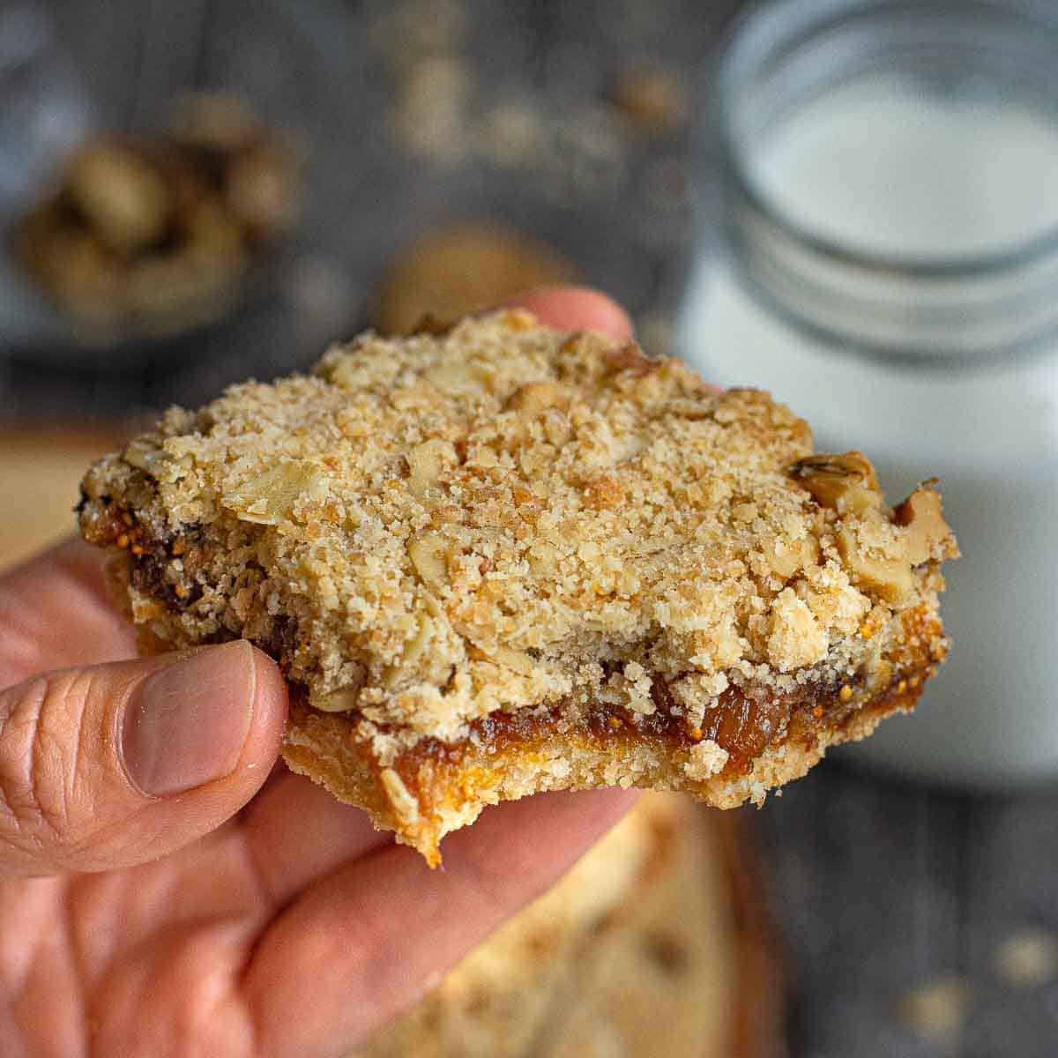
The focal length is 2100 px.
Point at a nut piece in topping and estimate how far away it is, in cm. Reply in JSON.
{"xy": [840, 481], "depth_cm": 19.8}
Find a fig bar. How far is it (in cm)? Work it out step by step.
Location: (531, 570)
Edges: (80, 513), (937, 621)
Size in the image = √((937 − 80)² + (621 − 513)²) = 864 px
Real size ≈ 8.0 cm
Distance = focal length × real size ÷ size in the image = 2100 × 8.0 ÷ 864 = 19.4 cm
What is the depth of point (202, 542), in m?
0.20
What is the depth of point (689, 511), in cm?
19.8
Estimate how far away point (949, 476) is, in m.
0.26
